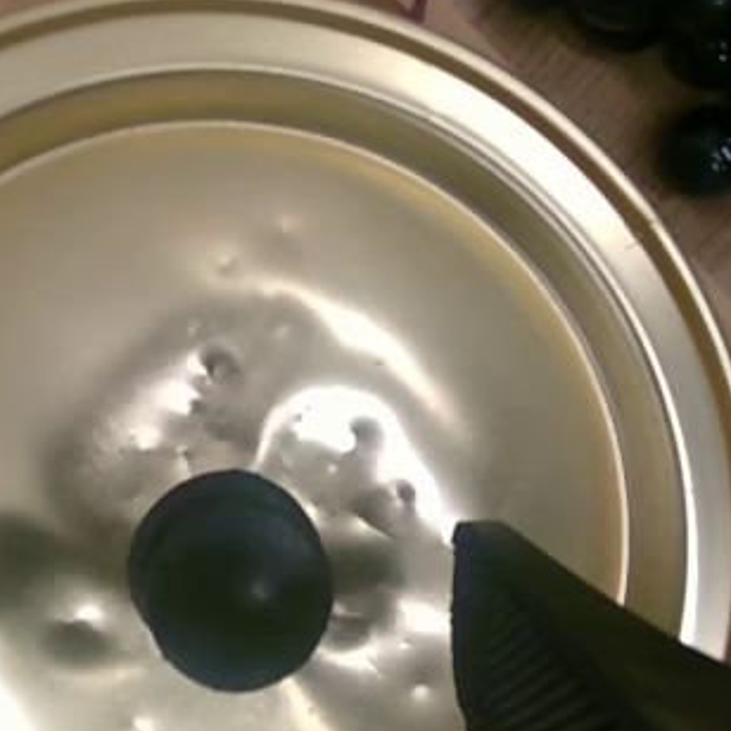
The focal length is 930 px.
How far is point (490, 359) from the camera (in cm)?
14.6
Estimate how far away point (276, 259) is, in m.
0.142
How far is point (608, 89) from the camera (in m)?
0.219
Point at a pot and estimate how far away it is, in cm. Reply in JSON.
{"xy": [122, 245], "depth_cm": 14.0}
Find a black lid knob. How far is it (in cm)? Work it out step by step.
Position in the image: (231, 589)
Endpoints: (151, 627), (316, 533)
Size in the image = sqrt((316 - 151)**2 + (627 - 533)**2) = 190 px
Real size ~ 2.3 cm
Depth = focal length * real size / size in the image = 930 * 2.3 / 190 = 11.3 cm
